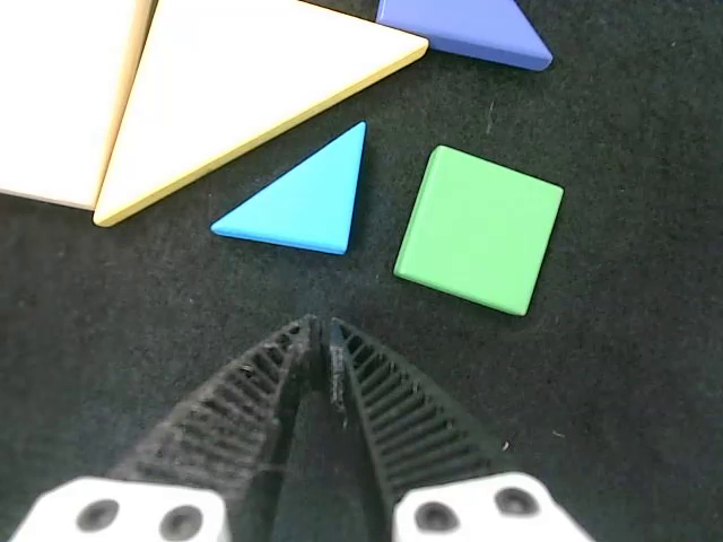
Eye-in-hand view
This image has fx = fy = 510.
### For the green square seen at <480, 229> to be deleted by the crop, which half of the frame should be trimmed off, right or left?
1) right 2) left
1)

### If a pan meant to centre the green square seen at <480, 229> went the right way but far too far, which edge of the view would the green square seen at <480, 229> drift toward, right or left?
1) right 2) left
2)

